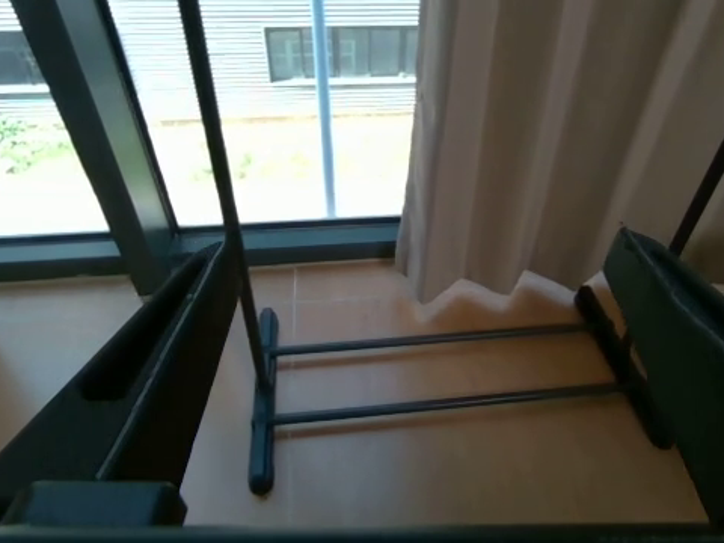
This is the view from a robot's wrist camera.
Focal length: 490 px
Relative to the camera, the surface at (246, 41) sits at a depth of 43 in.
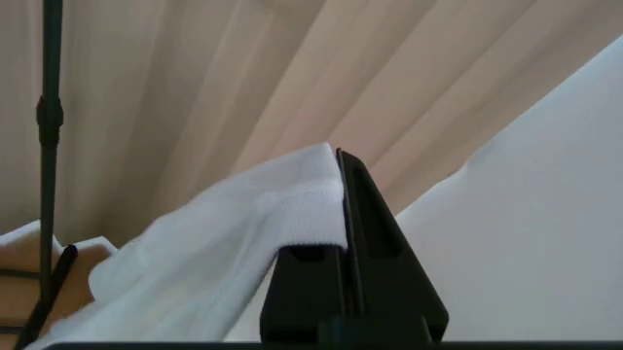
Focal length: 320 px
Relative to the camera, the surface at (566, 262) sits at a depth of 26 in.
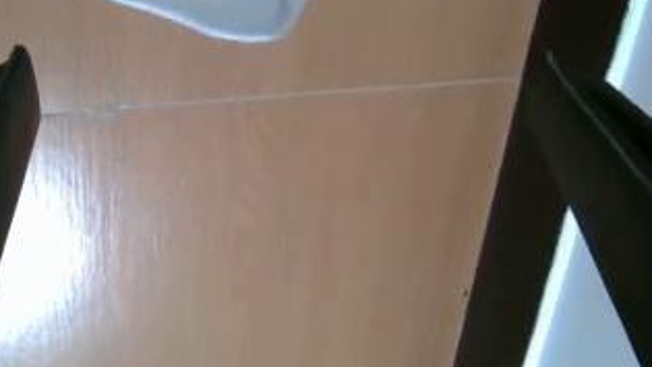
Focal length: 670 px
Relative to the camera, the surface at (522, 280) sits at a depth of 29 in.
